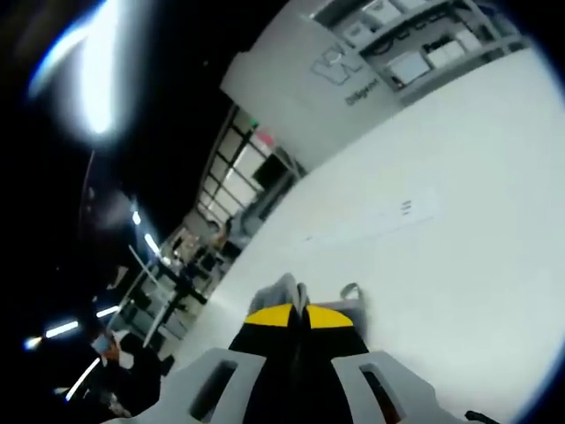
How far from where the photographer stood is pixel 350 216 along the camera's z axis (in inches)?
11.96

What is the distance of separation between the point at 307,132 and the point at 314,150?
11.34 inches

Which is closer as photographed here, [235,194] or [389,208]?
[389,208]

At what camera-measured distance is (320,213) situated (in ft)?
1.389

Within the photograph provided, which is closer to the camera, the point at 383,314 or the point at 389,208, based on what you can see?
the point at 383,314

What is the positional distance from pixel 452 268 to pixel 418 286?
0.033 m

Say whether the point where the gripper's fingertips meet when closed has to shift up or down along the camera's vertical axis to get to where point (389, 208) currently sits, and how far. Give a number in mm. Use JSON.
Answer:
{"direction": "up", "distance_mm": 72}

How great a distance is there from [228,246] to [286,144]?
187.2 centimetres

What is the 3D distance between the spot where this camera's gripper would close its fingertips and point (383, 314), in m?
0.066

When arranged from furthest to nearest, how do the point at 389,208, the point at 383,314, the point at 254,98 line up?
the point at 254,98 > the point at 389,208 > the point at 383,314

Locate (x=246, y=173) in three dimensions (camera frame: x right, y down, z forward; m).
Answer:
(-1.138, -1.099, 4.194)

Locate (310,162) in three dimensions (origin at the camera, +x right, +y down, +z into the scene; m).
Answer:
(0.221, -0.855, 2.647)

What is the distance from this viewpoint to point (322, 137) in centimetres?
235.9

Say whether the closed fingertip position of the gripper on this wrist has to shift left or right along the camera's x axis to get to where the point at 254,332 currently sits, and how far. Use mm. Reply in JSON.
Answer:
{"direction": "left", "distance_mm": 30}

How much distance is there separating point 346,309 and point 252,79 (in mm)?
2919

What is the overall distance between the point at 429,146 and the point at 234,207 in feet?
17.441

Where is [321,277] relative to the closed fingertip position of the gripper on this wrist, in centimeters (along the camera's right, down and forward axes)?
(2.4, 2.1, 11.1)

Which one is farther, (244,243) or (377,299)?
(244,243)

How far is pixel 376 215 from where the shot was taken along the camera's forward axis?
0.805ft

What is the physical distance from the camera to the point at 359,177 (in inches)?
15.47

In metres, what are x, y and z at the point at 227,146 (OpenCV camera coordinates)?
(-1.569, -1.715, 3.879)

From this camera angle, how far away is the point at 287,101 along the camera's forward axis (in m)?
2.169

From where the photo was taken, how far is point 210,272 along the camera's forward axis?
15.017 ft

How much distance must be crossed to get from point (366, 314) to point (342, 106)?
8.073 ft

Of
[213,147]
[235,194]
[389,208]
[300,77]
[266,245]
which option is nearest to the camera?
[389,208]

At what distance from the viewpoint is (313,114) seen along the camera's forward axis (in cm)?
219.4

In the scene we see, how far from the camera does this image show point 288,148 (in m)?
2.619
